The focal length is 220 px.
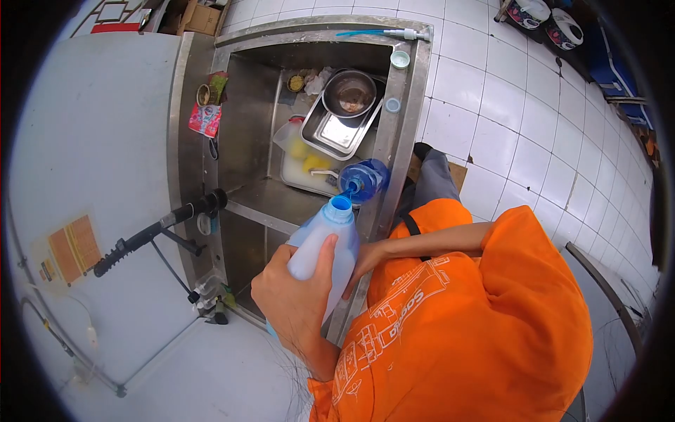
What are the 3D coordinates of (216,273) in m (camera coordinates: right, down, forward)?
(-0.542, 0.257, 0.842)

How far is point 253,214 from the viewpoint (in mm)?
651

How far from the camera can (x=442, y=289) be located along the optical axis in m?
0.207

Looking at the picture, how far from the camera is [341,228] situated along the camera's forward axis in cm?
32.0

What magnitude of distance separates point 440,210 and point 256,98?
0.733 meters

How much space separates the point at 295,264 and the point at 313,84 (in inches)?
27.55

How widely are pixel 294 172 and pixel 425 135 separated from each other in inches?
32.08

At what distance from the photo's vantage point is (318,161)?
0.801 meters

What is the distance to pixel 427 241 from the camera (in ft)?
1.191

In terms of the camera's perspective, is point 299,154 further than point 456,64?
No

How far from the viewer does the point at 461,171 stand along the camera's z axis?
1.120m

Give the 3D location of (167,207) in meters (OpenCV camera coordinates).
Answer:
(-0.590, -0.032, 0.582)

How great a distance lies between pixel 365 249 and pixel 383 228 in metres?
0.112

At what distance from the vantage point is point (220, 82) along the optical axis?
0.518 m

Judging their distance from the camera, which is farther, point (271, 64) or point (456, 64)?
point (456, 64)

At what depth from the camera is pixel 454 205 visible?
463mm

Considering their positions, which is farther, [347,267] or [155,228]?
[155,228]

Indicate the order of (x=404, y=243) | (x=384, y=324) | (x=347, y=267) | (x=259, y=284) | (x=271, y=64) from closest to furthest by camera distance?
(x=259, y=284) < (x=384, y=324) < (x=347, y=267) < (x=404, y=243) < (x=271, y=64)

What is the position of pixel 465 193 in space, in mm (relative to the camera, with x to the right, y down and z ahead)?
(786, -142, 1141)

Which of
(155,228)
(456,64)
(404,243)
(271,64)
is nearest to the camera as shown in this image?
(404,243)

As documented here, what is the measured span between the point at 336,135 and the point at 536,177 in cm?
132.3

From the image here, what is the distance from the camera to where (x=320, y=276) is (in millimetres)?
225

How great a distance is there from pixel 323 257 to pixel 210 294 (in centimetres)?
84.0
